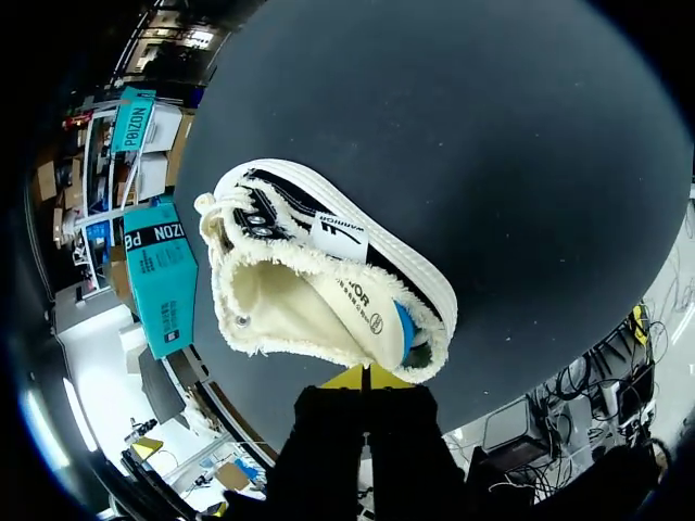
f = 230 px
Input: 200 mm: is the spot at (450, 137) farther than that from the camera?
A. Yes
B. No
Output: B. No
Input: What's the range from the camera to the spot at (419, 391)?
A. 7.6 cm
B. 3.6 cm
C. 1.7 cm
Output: A. 7.6 cm
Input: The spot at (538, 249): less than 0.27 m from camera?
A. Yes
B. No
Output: A. Yes
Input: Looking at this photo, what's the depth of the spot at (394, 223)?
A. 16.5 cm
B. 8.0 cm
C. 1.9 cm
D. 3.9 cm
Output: A. 16.5 cm
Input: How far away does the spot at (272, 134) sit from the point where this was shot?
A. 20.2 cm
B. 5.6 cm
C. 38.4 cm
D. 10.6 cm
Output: A. 20.2 cm
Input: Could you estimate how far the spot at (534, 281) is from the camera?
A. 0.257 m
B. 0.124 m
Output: B. 0.124 m
